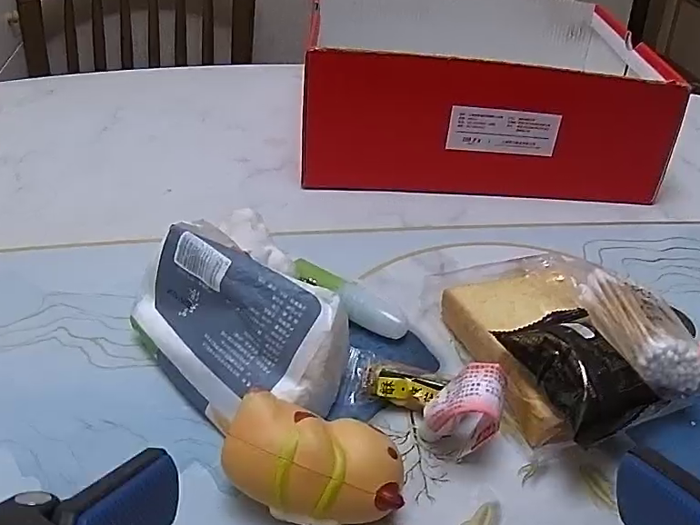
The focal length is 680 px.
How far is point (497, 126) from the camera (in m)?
0.475
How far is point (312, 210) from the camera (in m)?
0.480
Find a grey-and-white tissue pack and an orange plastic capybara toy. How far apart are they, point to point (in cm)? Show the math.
Grey-and-white tissue pack: at (248, 323), depth ≈ 31.6 cm
Orange plastic capybara toy: at (312, 460), depth ≈ 26.2 cm
Gap in the image plane ≈ 6.3 cm
Depth gap = 31.6 - 26.2 = 5.4 cm
Total distance = √(gap in the image plane² + depth gap²) = √(6.3² + 5.4²) = 8.3 cm
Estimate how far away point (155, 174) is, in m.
0.500
